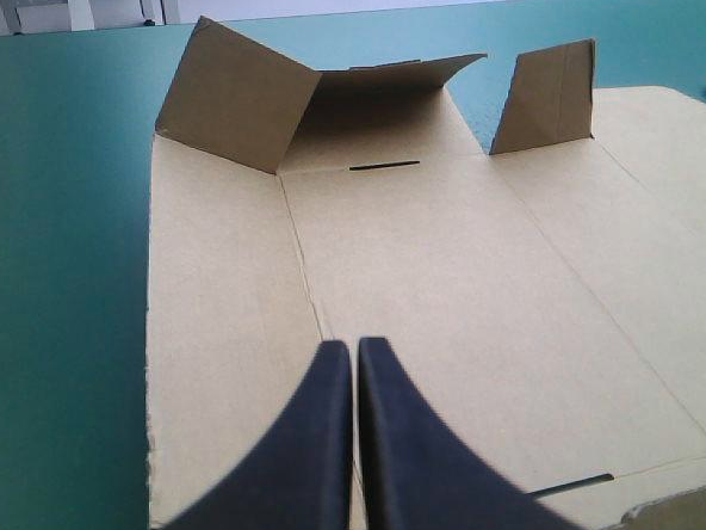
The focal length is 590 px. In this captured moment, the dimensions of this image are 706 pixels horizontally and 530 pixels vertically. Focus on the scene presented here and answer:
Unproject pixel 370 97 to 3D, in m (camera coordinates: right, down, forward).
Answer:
(0.017, -0.163, 0.565)

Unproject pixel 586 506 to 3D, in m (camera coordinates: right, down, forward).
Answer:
(0.106, 0.109, 0.279)

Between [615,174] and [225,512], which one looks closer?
[225,512]

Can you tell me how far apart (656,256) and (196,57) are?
34.3cm

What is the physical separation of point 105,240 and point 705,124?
536mm

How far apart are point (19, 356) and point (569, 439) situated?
295 mm

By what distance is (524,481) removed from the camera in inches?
11.26

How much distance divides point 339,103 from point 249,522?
1.744 feet

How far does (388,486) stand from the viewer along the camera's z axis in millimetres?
71

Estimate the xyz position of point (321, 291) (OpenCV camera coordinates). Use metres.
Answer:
(-0.020, 0.017, 0.371)

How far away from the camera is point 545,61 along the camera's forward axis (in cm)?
46.0

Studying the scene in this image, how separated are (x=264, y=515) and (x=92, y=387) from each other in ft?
0.937

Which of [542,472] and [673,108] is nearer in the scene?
[542,472]

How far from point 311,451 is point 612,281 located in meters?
0.359

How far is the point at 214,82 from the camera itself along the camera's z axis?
406 mm

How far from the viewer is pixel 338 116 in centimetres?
54.0

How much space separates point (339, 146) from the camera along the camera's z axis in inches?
19.73

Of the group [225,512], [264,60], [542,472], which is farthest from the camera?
[264,60]

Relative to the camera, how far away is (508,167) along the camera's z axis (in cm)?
49.0

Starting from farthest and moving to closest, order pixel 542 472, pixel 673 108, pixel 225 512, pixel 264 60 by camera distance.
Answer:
pixel 673 108, pixel 264 60, pixel 542 472, pixel 225 512

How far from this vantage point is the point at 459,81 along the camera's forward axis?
0.612 meters

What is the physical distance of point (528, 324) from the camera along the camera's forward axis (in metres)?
0.361

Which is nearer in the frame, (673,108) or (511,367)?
(511,367)
